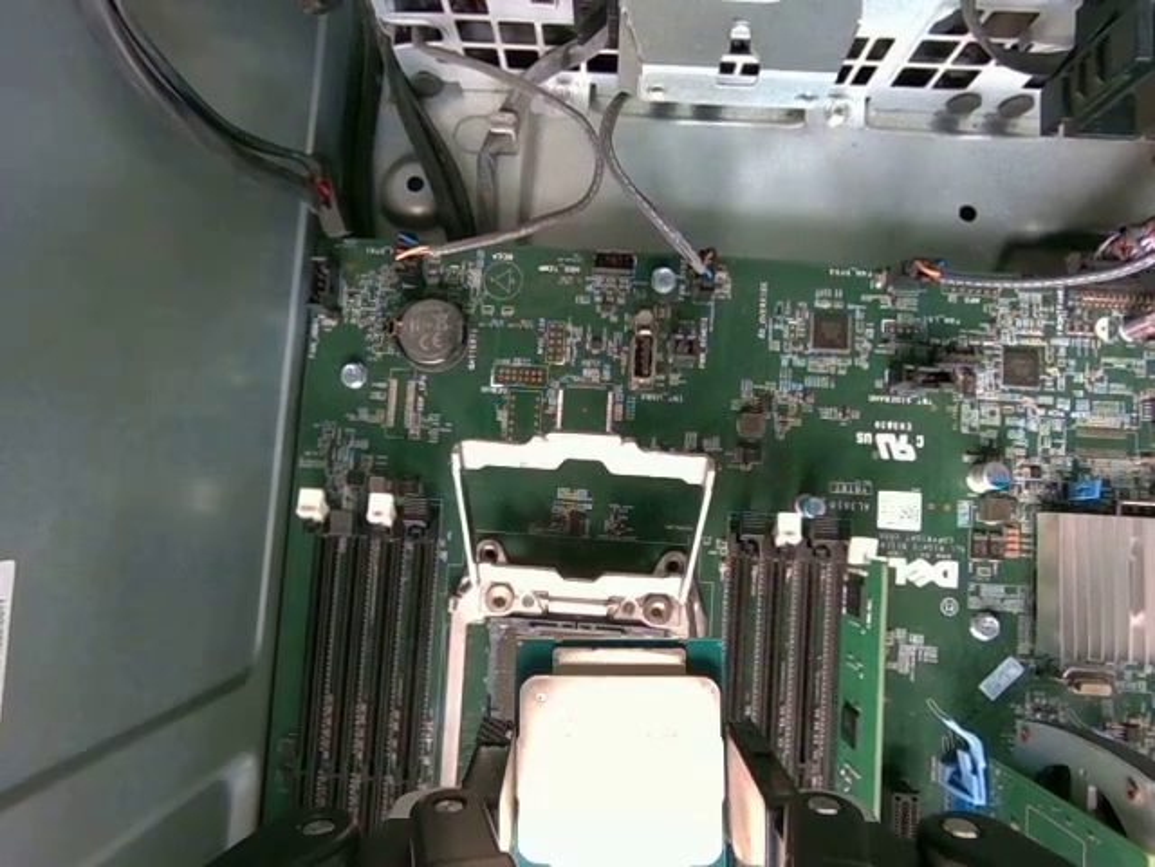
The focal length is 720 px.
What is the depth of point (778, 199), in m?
0.238
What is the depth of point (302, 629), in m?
0.215
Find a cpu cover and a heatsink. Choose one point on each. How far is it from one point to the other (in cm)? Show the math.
Cpu cover: at (578, 454), depth ≈ 16.6 cm
Heatsink: at (1092, 589), depth ≈ 19.7 cm
Difference across the image ≈ 14.9 cm
Depth difference = 19.7 − 16.6 = 3.1 cm
Total distance = √(difference across the image² + depth difference²) = √(14.9² + 3.1²) = 15.2 cm
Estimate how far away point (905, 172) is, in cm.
23.7
